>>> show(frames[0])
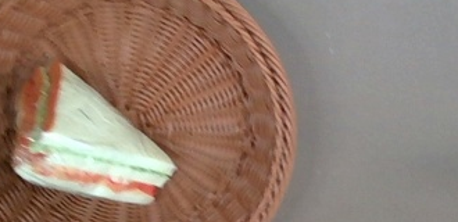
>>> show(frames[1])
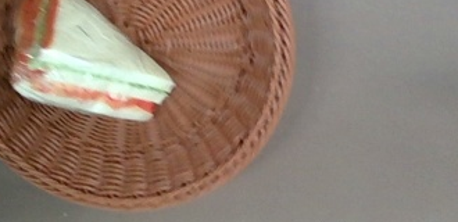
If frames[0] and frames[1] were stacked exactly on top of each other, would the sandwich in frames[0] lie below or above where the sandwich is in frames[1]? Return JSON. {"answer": "below"}
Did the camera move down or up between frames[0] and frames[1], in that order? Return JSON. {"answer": "down"}
